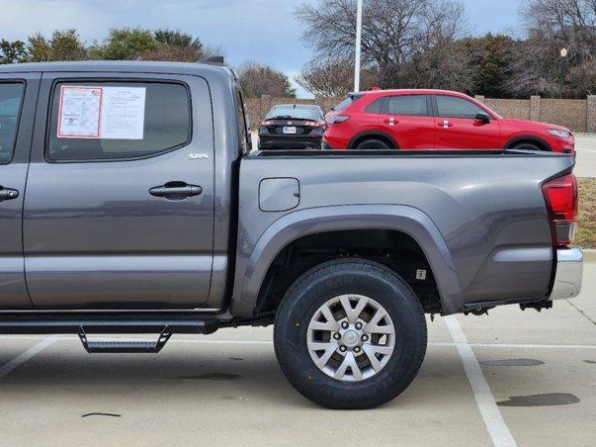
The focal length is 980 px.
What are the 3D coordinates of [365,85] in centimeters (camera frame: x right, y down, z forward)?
(446, -916, 6499)

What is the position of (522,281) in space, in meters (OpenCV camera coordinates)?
(1.28, 0.33, 5.57)

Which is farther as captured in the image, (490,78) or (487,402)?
(490,78)

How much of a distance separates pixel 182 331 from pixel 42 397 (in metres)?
1.08

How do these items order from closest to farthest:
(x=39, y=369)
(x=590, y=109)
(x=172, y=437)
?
(x=172, y=437) → (x=39, y=369) → (x=590, y=109)

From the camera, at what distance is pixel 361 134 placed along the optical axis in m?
18.3

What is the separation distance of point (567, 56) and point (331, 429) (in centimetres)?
6907

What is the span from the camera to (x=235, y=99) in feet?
19.2

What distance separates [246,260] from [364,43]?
205ft

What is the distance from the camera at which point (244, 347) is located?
7363mm

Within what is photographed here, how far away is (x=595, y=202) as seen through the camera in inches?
585

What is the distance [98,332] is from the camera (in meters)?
5.56

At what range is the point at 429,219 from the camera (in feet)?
18.0

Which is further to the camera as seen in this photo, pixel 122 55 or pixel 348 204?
pixel 122 55

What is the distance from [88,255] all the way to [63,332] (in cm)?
48

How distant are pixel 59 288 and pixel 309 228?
1437mm

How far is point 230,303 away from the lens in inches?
221

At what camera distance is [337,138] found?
60.4 feet

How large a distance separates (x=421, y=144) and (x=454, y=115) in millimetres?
860

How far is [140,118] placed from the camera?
5662 mm

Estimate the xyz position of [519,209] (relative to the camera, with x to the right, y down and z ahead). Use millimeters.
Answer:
(1250, -81, 5524)

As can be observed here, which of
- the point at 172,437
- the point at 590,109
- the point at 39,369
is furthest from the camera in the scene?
the point at 590,109

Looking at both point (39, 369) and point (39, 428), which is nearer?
point (39, 428)
